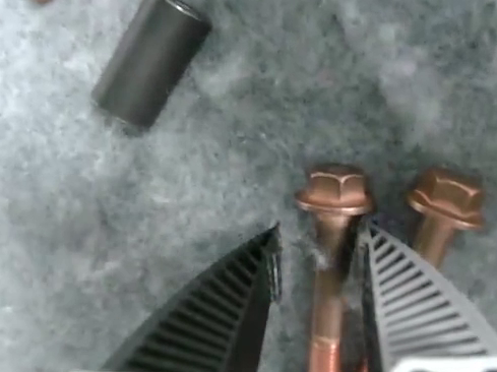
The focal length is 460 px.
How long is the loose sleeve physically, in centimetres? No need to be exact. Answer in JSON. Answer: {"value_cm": 3}
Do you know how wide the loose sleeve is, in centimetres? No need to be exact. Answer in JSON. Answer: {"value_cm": 2}
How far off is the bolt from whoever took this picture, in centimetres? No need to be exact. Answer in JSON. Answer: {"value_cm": 11}
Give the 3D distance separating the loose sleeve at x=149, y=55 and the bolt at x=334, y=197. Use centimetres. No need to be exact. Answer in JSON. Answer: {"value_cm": 6}
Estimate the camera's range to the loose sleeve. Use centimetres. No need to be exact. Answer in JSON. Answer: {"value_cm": 12}
